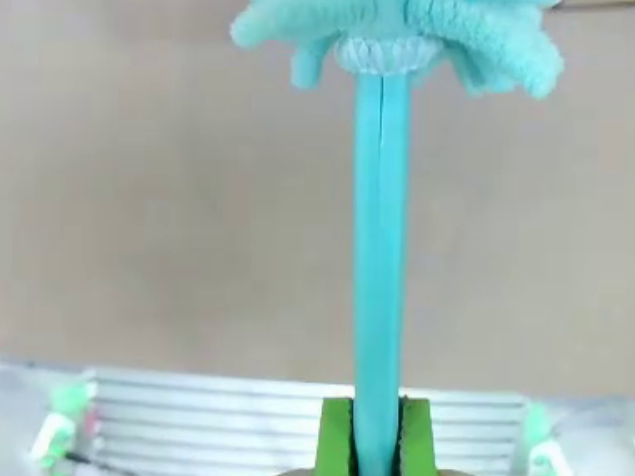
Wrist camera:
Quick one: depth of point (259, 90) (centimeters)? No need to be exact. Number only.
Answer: 51
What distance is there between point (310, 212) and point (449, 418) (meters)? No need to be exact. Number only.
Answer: 0.41
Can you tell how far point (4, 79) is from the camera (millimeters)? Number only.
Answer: 489
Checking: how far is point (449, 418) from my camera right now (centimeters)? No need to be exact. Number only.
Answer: 78
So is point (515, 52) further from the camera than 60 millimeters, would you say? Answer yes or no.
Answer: Yes.
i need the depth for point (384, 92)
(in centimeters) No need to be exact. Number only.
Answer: 12
